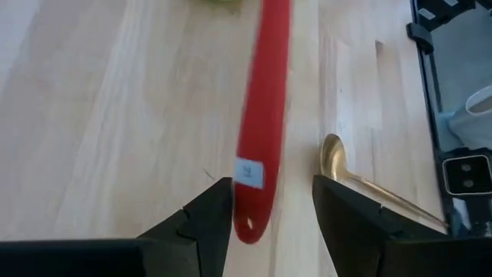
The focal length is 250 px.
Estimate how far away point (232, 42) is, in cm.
22.3
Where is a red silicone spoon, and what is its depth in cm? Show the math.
Location: (257, 165)
Edges: (243, 117), (283, 123)
Span in the image = √((283 - 243)² + (123 - 117)²) = 40 px
Physical span ≈ 1.6 cm
Depth = focal length · physical span / span in the image = 250 · 1.6 / 40 = 10.0 cm
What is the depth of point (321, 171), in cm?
21.3
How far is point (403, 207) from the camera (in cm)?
26.0
